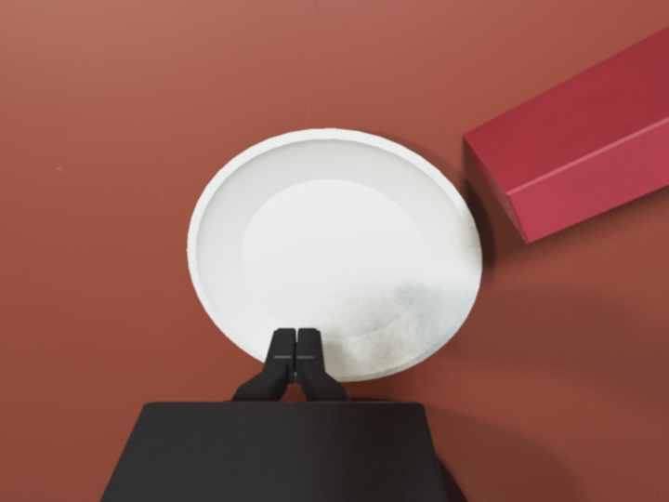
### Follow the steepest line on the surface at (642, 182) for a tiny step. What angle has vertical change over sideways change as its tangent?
0 deg.

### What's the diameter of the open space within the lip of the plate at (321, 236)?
0.15 m.

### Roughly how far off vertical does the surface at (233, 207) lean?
70 deg.

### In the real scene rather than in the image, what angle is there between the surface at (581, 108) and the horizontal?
90 deg.

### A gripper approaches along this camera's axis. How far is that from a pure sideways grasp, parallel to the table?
60 deg.

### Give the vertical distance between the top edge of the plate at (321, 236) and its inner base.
0.01 m.

